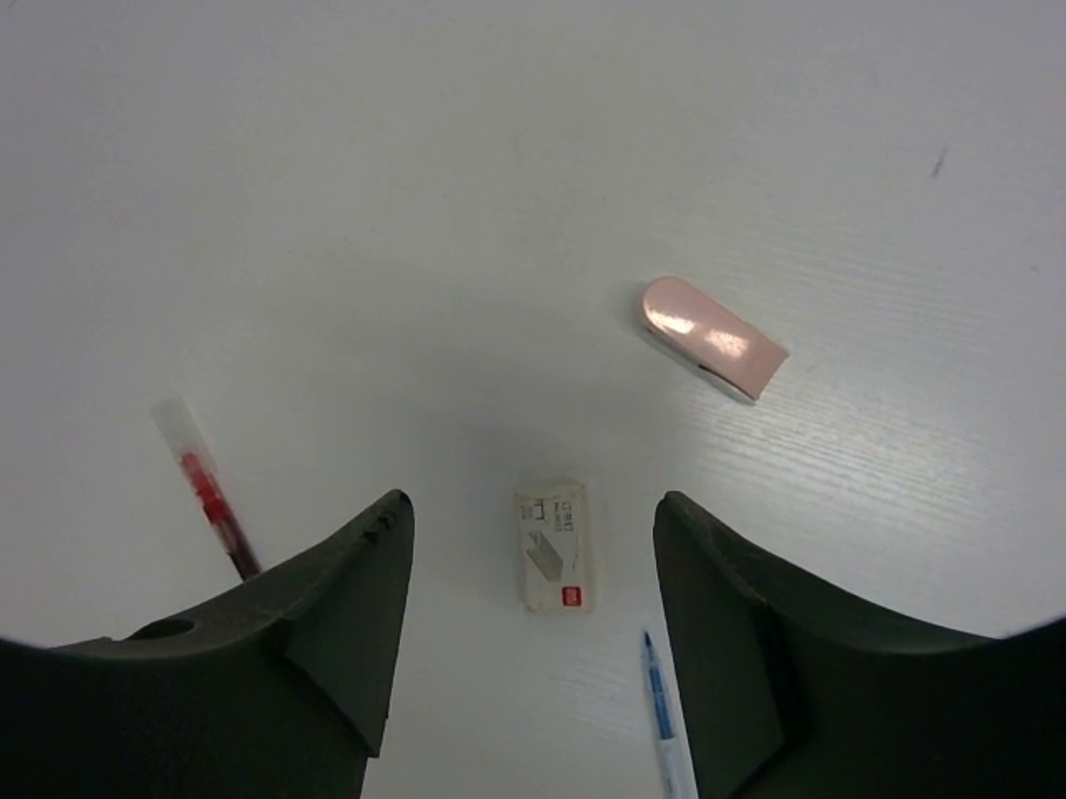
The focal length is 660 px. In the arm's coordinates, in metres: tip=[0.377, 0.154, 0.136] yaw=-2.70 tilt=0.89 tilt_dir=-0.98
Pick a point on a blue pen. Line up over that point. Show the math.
Blue pen: at (672, 753)
Spot straight below the gripper: (594, 465)
Gap right in the image ~ 0.033 m
Gap up in the image ~ -0.127 m
Image right, in the arm's axes = (cos(yaw), sin(yaw)) = (cos(-2.70), sin(-2.70)) = (-0.904, -0.427)
Image up, in the arm's axes = (-sin(yaw), cos(yaw)) = (0.427, -0.904)
Move = gap right * image right + gap up * image up = 0.033 * (-0.904, -0.427) + (-0.127) * (0.427, -0.904) = (-0.084, 0.101) m
New position = tip + move = (0.377, 0.154) + (-0.084, 0.101) = (0.293, 0.255) m
Distance to move = sqrt((-0.084)**2 + 0.101**2) = 0.131 m
Already lined up (within 0.02 m)? 0.131 >= 0.02, so no
